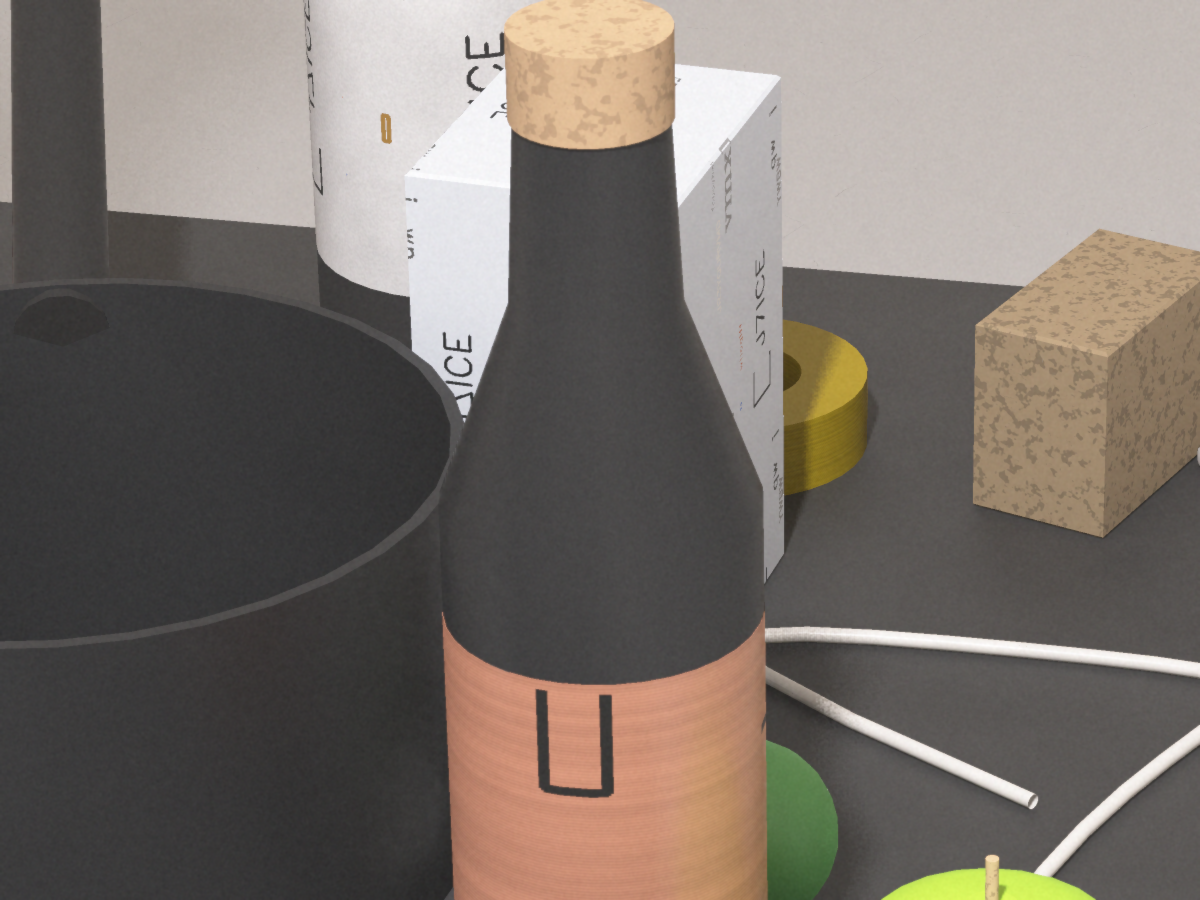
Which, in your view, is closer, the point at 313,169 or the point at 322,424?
the point at 322,424

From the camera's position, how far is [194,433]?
1.116 meters

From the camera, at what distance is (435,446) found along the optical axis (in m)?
1.058

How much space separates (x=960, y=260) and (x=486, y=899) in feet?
7.251

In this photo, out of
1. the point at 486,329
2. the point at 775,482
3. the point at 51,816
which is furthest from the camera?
the point at 775,482

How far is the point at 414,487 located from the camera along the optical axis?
1.076 m

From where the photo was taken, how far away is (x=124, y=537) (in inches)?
44.48

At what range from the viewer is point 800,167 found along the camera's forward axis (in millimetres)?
3252

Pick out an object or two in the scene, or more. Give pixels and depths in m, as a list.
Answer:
- bottle [601, 514]: 0.885 m

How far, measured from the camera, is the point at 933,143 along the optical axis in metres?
3.282

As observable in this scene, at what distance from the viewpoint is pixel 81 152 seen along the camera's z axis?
1.149 meters

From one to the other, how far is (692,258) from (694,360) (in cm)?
18.8

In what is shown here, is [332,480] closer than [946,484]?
Yes

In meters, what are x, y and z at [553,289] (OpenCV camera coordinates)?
(-0.008, -0.028, 0.879)

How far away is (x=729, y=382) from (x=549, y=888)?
226mm

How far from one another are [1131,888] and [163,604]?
0.779ft

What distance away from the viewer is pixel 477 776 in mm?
919

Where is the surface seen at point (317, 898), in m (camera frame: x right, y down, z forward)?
(-0.057, 0.091, 1.006)
